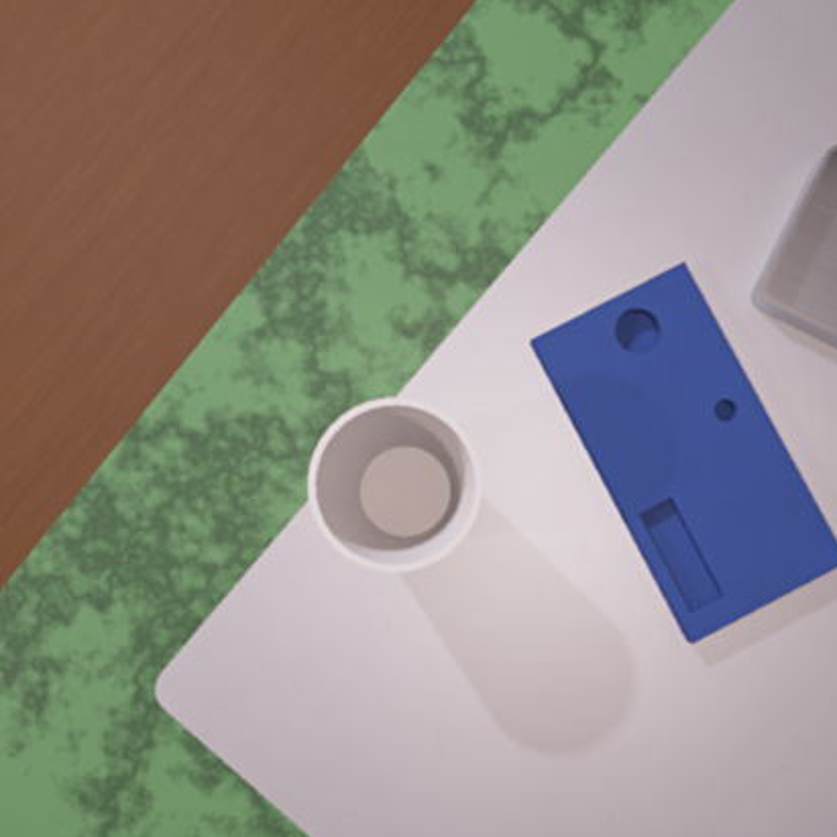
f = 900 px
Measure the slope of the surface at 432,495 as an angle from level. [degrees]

0

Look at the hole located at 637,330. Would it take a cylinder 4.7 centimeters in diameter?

No.

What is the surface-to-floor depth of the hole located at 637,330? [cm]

1.0

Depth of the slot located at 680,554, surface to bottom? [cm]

0.7

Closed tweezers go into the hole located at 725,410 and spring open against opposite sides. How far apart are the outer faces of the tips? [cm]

1.2

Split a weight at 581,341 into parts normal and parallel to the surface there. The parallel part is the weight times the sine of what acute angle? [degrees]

0

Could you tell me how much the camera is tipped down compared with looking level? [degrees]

83

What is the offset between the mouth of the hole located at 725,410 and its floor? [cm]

0.9

